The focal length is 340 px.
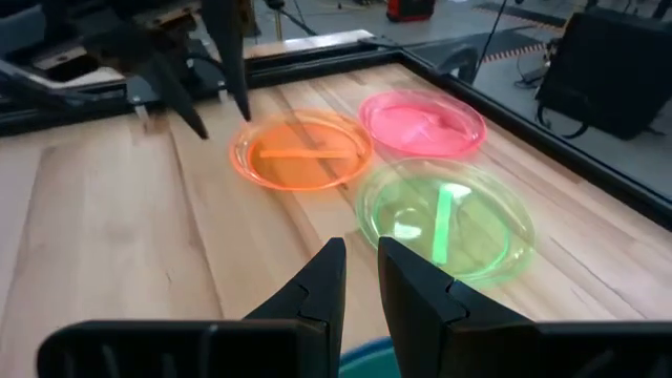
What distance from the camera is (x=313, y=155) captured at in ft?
1.26

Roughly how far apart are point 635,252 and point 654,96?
2.02 meters

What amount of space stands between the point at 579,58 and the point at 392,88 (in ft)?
6.29

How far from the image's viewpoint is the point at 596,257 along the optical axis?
29.0 cm

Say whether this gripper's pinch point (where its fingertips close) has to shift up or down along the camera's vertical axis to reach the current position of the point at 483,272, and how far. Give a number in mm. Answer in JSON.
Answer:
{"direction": "down", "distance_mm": 48}

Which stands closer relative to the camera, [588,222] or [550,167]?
[588,222]

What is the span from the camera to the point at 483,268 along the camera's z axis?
0.28m

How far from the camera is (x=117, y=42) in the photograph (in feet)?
0.63

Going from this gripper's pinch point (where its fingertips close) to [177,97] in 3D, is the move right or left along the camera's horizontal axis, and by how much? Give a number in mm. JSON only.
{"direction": "left", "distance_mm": 106}

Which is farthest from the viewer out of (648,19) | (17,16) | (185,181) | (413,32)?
(413,32)

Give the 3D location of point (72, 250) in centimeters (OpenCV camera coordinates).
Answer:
(-21.5, 4.9, 27.8)

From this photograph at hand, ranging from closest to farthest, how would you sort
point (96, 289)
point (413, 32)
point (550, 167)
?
point (96, 289) < point (550, 167) < point (413, 32)

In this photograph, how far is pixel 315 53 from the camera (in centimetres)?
57.5

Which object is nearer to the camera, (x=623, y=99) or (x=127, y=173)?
(x=127, y=173)

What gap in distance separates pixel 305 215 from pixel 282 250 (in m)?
0.04

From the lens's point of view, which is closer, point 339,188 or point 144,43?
point 144,43

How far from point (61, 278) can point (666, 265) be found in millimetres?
491

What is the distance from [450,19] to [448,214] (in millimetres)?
3801

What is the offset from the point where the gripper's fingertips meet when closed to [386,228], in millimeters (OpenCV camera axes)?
(38, 15, 198)

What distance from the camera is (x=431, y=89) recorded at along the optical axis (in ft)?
1.69

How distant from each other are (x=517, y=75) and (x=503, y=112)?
2491 mm

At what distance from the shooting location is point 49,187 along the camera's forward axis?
33.3 cm

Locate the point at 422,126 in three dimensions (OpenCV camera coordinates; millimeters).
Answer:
(114, -82, 433)

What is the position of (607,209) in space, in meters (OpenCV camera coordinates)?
(0.273, 0.019, 0.335)

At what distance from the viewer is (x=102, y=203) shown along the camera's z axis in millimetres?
319

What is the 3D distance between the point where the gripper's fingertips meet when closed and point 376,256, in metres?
0.18

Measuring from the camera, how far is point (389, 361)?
198mm
